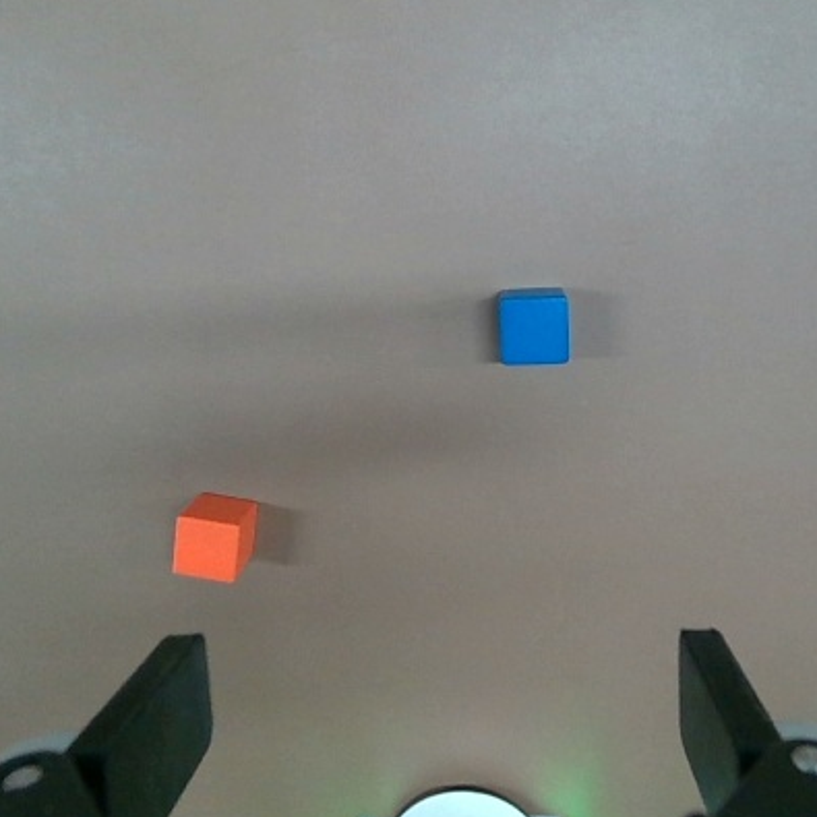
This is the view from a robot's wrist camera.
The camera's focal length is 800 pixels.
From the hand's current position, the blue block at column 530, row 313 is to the right.
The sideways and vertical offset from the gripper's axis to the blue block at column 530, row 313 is 39 millimetres right and 40 millimetres up.
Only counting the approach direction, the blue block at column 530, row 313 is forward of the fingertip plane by 422 millimetres.
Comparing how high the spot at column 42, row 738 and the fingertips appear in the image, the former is lower.
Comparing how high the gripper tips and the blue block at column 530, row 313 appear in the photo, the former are lower.
